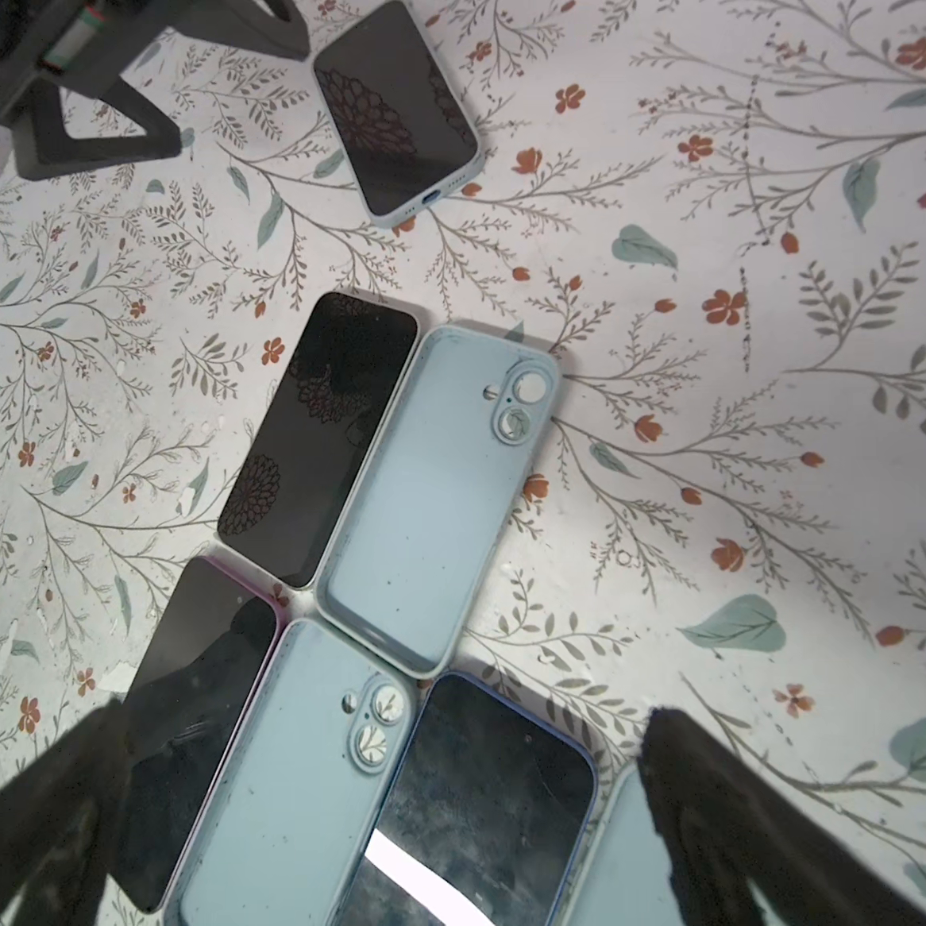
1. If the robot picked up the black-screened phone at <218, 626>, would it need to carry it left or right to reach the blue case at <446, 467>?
Right.
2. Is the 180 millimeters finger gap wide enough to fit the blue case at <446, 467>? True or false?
True.
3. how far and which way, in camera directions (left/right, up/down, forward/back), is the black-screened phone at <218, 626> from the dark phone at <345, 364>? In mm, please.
64 millimeters left, 129 millimeters down, 17 millimeters back.
